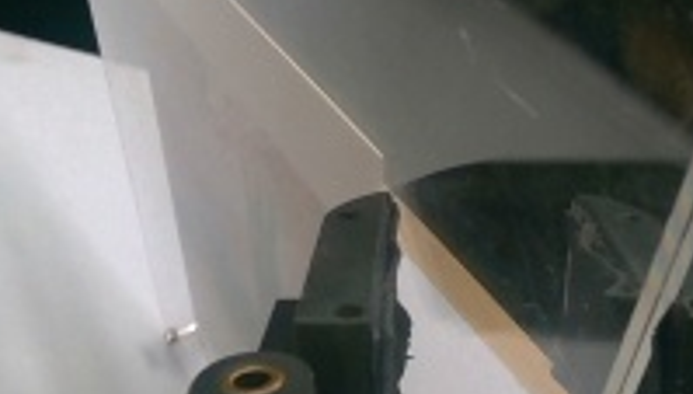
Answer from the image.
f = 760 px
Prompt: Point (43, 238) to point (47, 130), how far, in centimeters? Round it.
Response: About 12 cm

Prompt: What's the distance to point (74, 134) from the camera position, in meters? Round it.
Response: About 0.53 m

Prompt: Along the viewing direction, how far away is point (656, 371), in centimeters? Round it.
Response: About 8 cm

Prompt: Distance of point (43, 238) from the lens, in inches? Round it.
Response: About 17 in

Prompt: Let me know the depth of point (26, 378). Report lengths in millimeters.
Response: About 336 mm

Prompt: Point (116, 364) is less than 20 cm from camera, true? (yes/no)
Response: No

